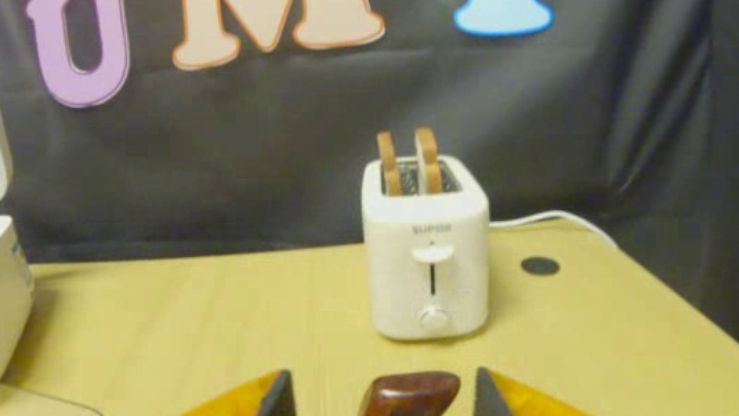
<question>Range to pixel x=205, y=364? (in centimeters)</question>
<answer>43.1 centimeters.</answer>
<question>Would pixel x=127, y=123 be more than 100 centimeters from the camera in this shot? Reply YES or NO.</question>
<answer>NO.</answer>
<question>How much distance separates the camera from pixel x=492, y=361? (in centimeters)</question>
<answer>40.8 centimeters.</answer>
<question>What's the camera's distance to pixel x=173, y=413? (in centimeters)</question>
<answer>35.3 centimeters.</answer>
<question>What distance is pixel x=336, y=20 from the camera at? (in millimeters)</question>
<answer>669 millimeters.</answer>
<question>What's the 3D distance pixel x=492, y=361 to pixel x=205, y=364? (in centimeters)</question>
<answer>30.3 centimeters.</answer>
